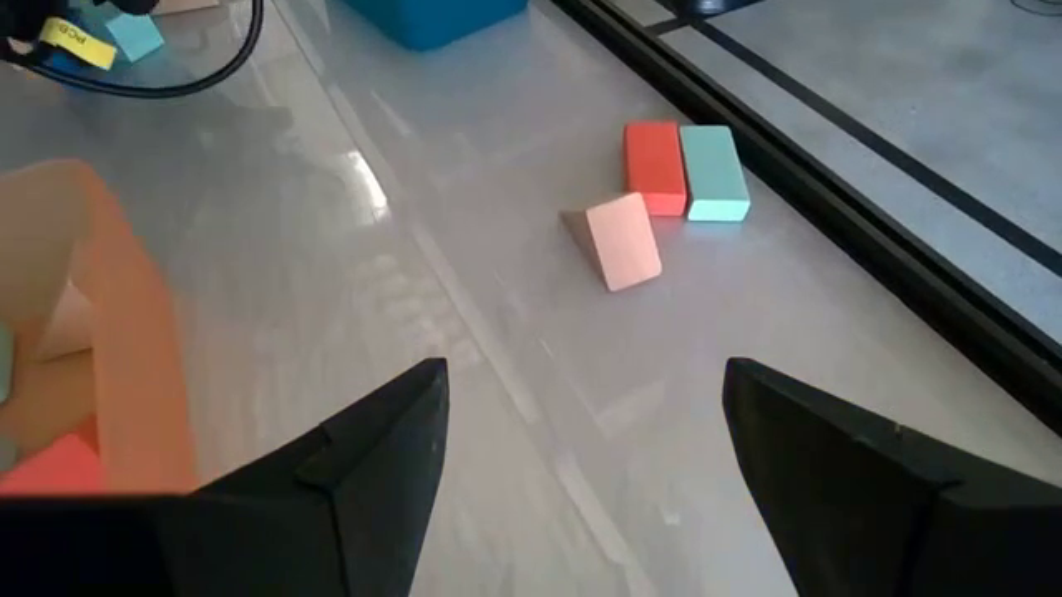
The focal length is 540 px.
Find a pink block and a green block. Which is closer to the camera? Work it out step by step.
Pink block: pixel (626, 244), depth ≈ 25.7 cm
Green block: pixel (714, 171), depth ≈ 28.3 cm
Depths: 25.7 < 28.3
Answer: pink block
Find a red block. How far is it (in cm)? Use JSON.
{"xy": [652, 166], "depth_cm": 28.7}
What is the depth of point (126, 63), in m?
0.397
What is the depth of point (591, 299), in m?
0.257
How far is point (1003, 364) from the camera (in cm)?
22.2
